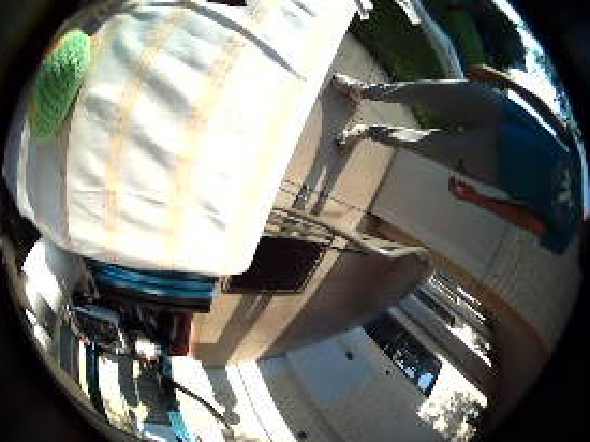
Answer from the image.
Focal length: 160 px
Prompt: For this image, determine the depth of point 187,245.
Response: Along the camera's viewing axis, point 187,245 is 13.6cm out.

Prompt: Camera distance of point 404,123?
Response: From where the picture was taken, point 404,123 is about 127.9cm away.

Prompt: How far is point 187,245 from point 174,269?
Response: Taking depth into account, point 187,245 and point 174,269 are 3.5cm apart.

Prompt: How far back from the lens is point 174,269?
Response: Relative to the camera, point 174,269 sits at a depth of 14.0cm.

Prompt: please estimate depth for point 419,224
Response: The distance between the camera and point 419,224 comes out to 115.0cm.

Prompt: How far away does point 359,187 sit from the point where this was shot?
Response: Looking through the camera, point 359,187 is about 132.6cm away.

